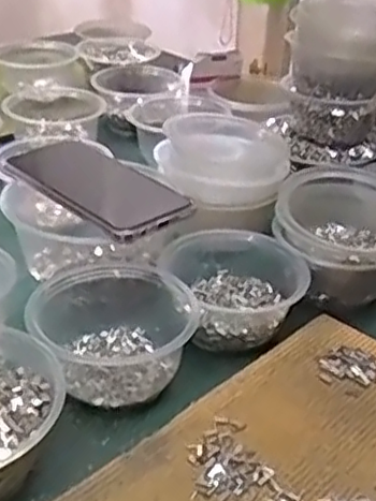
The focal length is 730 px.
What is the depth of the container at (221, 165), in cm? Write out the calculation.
Edge pixels: (155, 160), (290, 160)
Physical size ≈ 12.5 cm
Size in the image = 290 - 155 = 135 px
Distance from the camera = focal length * physical size / size in the image = 730 * 12.5 / 135 = 67.6 cm
